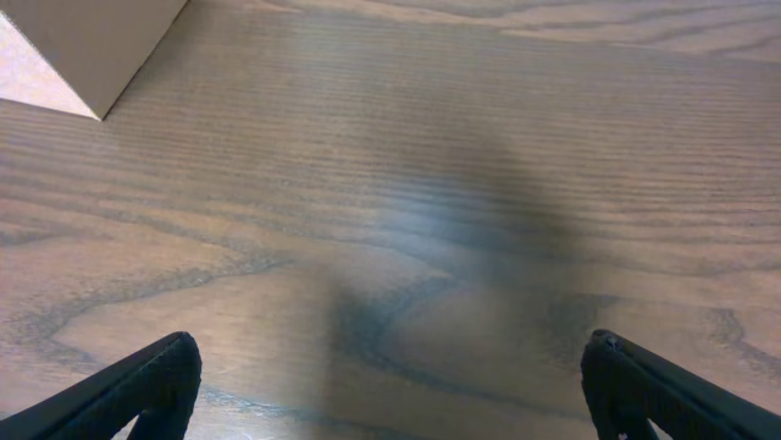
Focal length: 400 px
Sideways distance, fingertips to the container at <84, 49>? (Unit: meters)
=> Close to 0.157 m to the left.
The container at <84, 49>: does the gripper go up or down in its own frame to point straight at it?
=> Go up.
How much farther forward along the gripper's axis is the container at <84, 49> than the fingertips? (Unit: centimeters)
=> About 14.7 cm.
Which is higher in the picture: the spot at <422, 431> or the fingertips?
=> In the picture, the fingertips appear higher than the spot at <422, 431>.
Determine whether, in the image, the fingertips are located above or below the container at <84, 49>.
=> The fingertips appear below the container at <84, 49> in the image.
